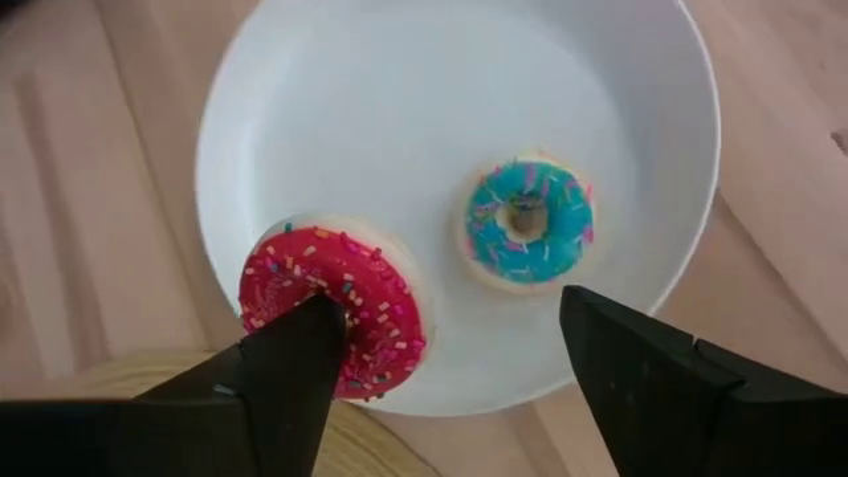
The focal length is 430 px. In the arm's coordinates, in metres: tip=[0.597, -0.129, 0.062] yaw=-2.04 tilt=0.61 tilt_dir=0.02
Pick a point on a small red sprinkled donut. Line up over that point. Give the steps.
Small red sprinkled donut: at (380, 302)
Going straight down, the gripper lands at: (496, 310)
Offset right in the picture ~ -0.014 m
Offset up in the picture ~ 0.002 m
Picture right, in the arm's axes = (cos(yaw), sin(yaw)) = (cos(-2.04), sin(-2.04)) = (-0.452, -0.892)
Picture up, in the arm's axes = (-sin(yaw), cos(yaw)) = (0.892, -0.452)
Move = offset right * picture right + offset up * picture up = -0.014 * (-0.452, -0.892) + 0.002 * (0.892, -0.452) = (0.008, 0.012) m
New position = tip + move = (0.597, -0.129) + (0.008, 0.012) = (0.605, -0.117) m
Distance to move = sqrt(0.008**2 + 0.012**2) = 0.014 m
Lined up to begin with (within 0.02 m)? 0.014 < 0.02, so yes
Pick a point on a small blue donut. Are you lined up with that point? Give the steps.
Small blue donut: at (530, 221)
Going straight down, the gripper lands at: (496, 310)
Offset right in the picture ~ 0.014 m
Offset up in the picture ~ 0.030 m
Picture right, in the arm's axes = (cos(yaw), sin(yaw)) = (cos(-2.04), sin(-2.04)) = (-0.452, -0.892)
Picture up, in the arm's axes = (-sin(yaw), cos(yaw)) = (0.892, -0.452)
Move = offset right * picture right + offset up * picture up = 0.014 * (-0.452, -0.892) + 0.030 * (0.892, -0.452) = (0.020, -0.026) m
New position = tip + move = (0.597, -0.129) + (0.020, -0.026) = (0.617, -0.155) m
Distance to move = sqrt(0.020**2 + (-0.026)**2) = 0.033 m
Lined up (within 0.02 m)? 0.033 >= 0.02, so no
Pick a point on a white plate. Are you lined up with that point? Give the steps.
White plate: at (398, 81)
Going straight down, the gripper lands at: (496, 310)
Offset right in the picture ~ -0.039 m
Offset up in the picture ~ 0.098 m
Picture right, in the arm's axes = (cos(yaw), sin(yaw)) = (cos(-2.04), sin(-2.04)) = (-0.452, -0.892)
Picture up, in the arm's axes = (-sin(yaw), cos(yaw)) = (0.892, -0.452)
Move = offset right * picture right + offset up * picture up = -0.039 * (-0.452, -0.892) + 0.098 * (0.892, -0.452) = (0.105, -0.010) m
New position = tip + move = (0.597, -0.129) + (0.105, -0.010) = (0.702, -0.139) m
Distance to move = sqrt(0.105**2 + (-0.010)**2) = 0.105 m
Lined up (within 0.02 m)? 0.105 >= 0.02, so no
